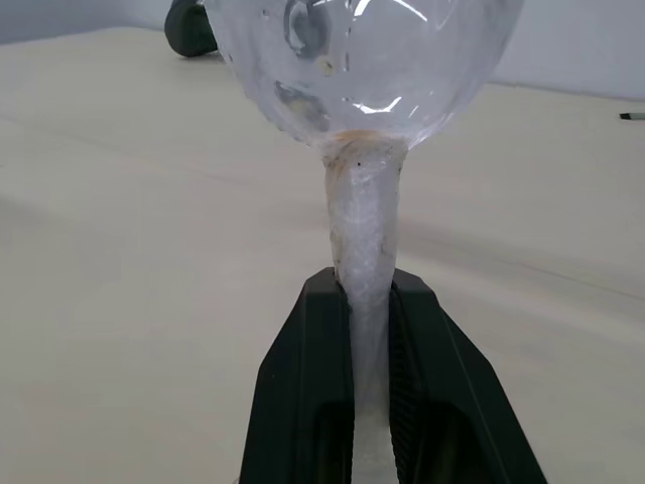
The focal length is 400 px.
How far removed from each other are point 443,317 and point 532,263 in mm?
173

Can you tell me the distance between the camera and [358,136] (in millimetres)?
84

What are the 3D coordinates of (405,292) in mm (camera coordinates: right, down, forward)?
(16, 10, 77)

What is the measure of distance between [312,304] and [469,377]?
2.8 centimetres

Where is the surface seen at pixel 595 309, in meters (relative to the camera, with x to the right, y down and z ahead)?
(0.132, 0.032, 0.193)

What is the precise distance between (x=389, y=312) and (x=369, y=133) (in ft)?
0.122

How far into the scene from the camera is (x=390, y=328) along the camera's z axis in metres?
0.077

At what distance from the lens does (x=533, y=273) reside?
21.1cm

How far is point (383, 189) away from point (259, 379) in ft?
0.136

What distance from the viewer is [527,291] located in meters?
0.200

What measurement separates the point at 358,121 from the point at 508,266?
162 millimetres

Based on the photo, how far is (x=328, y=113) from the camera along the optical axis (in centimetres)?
8.7

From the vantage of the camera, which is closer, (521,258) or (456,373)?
(456,373)

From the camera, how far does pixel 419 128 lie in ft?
0.290

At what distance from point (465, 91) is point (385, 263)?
46mm

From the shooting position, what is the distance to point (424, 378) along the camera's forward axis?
0.201ft

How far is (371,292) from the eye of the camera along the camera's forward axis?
7.8cm

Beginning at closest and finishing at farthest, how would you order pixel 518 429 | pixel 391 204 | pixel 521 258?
pixel 518 429 < pixel 391 204 < pixel 521 258

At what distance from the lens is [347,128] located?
8.7 centimetres

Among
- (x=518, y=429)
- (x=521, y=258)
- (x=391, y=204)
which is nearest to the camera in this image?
(x=518, y=429)

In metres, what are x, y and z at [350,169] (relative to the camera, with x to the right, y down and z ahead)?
(0.006, -0.014, 0.078)

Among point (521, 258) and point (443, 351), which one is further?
point (521, 258)

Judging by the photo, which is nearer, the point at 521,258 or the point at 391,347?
the point at 391,347
